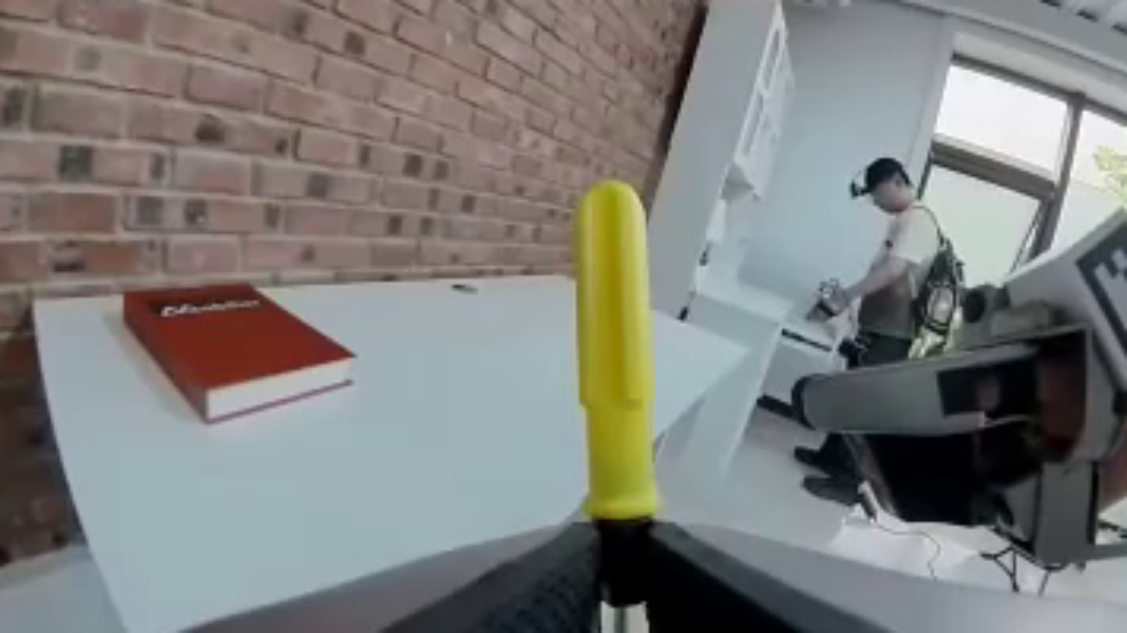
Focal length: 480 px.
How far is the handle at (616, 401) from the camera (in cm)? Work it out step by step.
Physical size ~ 8.5 cm
Opposite edges: (612, 181), (619, 520)
Size in pixels = sqrt((619 - 612)**2 + (520 - 181)**2) = 339 px
Depth = focal length * physical size / size in pixels = 480 * 8.5 / 339 = 12.0 cm
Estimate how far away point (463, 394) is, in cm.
56.6
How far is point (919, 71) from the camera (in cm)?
248.7
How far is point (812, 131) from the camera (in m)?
2.734
